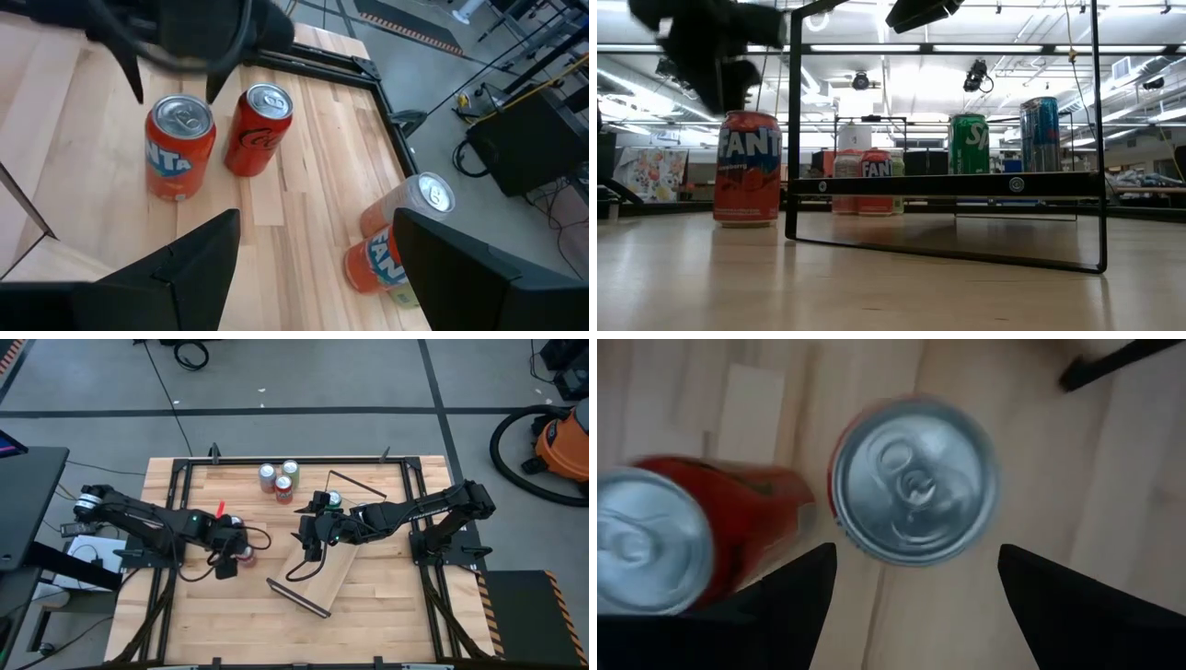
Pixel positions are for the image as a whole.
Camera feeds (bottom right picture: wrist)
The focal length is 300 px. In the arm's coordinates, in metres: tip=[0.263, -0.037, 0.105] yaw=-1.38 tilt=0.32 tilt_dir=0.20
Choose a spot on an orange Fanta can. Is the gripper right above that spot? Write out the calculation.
Orange Fanta can: at (914, 481)
Where the gripper would land: (920, 559)
Error right in the picture ≈ -0.003 m
Error up in the picture ≈ 0.028 m
Picture right, in the arm's axes = (cos(yaw), sin(yaw)) = (cos(-1.38), sin(-1.38)) = (0.190, -0.982)
Picture up, in the arm's axes = (-sin(yaw), cos(yaw)) = (0.982, 0.190)
Move = error right × picture right + error up × picture up = -0.003 × (0.190, -0.982) + 0.028 × (0.982, 0.190) = (0.027, 0.008) m
Target = tip + move = (0.263, -0.037) + (0.027, 0.008) = (0.290, -0.029) m
Distance to move = √(0.027² + 0.008²) = 0.028 m
Lined up (within 0.02 m)? 0.028 ≥ 0.02, so no
